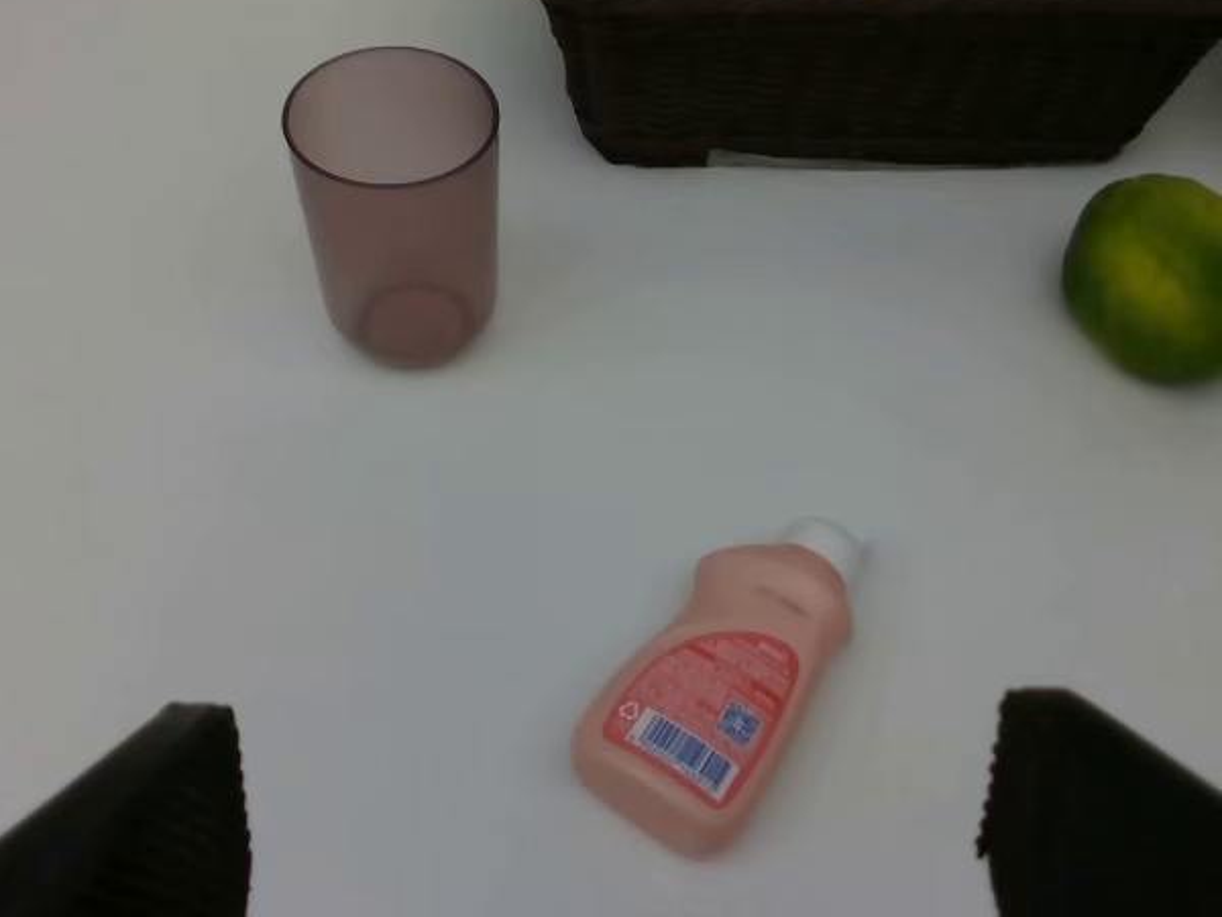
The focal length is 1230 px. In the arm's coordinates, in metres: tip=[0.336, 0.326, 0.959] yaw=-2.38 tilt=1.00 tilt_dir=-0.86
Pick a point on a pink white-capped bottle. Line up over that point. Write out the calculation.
Pink white-capped bottle: pixel (681, 744)
Where the gripper would land: below the image
Gap right in the image ≈ 0.043 m
Gap up in the image ≈ 0.081 m
Image right, in the arm's axes = (cos(yaw), sin(yaw)) = (cos(-2.38), sin(-2.38)) = (-0.724, -0.690)
Image up, in the arm's axes = (-sin(yaw), cos(yaw)) = (0.690, -0.724)
Move = gap right * image right + gap up * image up = 0.043 * (-0.724, -0.690) + 0.081 * (0.690, -0.724) = (0.025, -0.088) m
New position = tip + move = (0.336, 0.326) + (0.025, -0.088) = (0.361, 0.238) m
Distance to move = sqrt(0.025^2 + (-0.088)^2) = 0.091 m
Lined up before the move (within 0.02 m)? 0.091 >= 0.02, so no
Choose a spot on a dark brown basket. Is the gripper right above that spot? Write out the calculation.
Dark brown basket: pixel (1007, 49)
Where the gripper would land: below the image
Gap right in the image ≈ 0.176 m
Gap up in the image ≈ 0.341 m
Image right, in the arm's axes = (cos(yaw), sin(yaw)) = (cos(-2.38), sin(-2.38)) = (-0.724, -0.690)
Image up, in the arm's axes = (-sin(yaw), cos(yaw)) = (0.690, -0.724)
Move = gap right * image right + gap up * image up = 0.176 * (-0.724, -0.690) + 0.341 * (0.690, -0.724) = (0.108, -0.368) m
New position = tip + move = (0.336, 0.326) + (0.108, -0.368) = (0.444, -0.042) m
Distance to move = sqrt(0.108^2 + (-0.368)^2) = 0.384 m
Lined up (within 0.02 m)? 0.384 >= 0.02, so no
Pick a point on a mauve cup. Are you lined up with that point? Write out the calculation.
Mauve cup: pixel (392, 127)
Where the gripper would land: below the image
Gap right in the image ≈ -0.053 m
Gap up in the image ≈ 0.292 m
Image right, in the arm's axes = (cos(yaw), sin(yaw)) = (cos(-2.38), sin(-2.38)) = (-0.724, -0.690)
Image up, in the arm's axes = (-sin(yaw), cos(yaw)) = (0.690, -0.724)
Move = gap right * image right + gap up * image up = -0.053 * (-0.724, -0.690) + 0.292 * (0.690, -0.724) = (0.240, -0.175) m
New position = tip + move = (0.336, 0.326) + (0.240, -0.175) = (0.576, 0.151) m
Distance to move = sqrt(0.240^2 + (-0.175)^2) = 0.297 m
Lined up (within 0.02 m)? 0.297 >= 0.02, so no
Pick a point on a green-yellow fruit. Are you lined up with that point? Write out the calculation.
Green-yellow fruit: pixel (1143, 259)
Where the gripper would land: below the image
Gap right in the image ≈ 0.218 m
Gap up in the image ≈ 0.259 m
Image right, in the arm's axes = (cos(yaw), sin(yaw)) = (cos(-2.38), sin(-2.38)) = (-0.724, -0.690)
Image up, in the arm's axes = (-sin(yaw), cos(yaw)) = (0.690, -0.724)
Move = gap right * image right + gap up * image up = 0.218 * (-0.724, -0.690) + 0.259 * (0.690, -0.724) = (0.021, -0.338) m
New position = tip + move = (0.336, 0.326) + (0.021, -0.338) = (0.357, -0.012) m
Distance to move = sqrt(0.021^2 + (-0.338)^2) = 0.339 m
Lined up (within 0.02 m)? 0.339 >= 0.02, so no
